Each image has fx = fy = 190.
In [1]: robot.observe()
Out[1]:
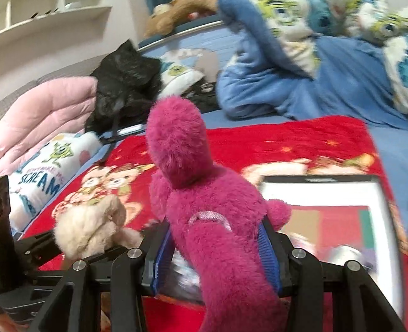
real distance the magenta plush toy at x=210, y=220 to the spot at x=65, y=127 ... 123 cm
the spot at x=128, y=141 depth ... 80 cm
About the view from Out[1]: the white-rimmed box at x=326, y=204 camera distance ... 26 cm
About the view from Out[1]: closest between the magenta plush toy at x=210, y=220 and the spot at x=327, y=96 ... The magenta plush toy at x=210, y=220
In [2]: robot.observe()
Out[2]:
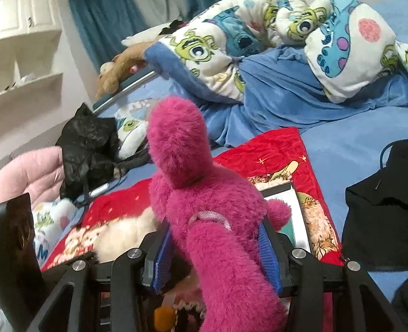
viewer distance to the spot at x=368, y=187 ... 24 cm
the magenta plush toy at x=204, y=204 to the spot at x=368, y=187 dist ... 31 cm
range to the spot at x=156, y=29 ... 127 cm
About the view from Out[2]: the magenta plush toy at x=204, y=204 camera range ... 9 cm
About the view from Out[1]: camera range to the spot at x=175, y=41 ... 114 cm
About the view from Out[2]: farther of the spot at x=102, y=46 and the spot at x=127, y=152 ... The spot at x=102, y=46
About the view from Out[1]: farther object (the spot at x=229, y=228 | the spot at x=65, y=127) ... The spot at x=65, y=127
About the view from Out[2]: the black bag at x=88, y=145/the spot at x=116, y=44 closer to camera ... The black bag at x=88, y=145
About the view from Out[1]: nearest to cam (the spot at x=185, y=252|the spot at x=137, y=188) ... The spot at x=185, y=252
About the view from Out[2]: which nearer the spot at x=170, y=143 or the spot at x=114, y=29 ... The spot at x=170, y=143
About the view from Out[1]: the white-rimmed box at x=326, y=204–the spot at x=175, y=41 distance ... 134 cm
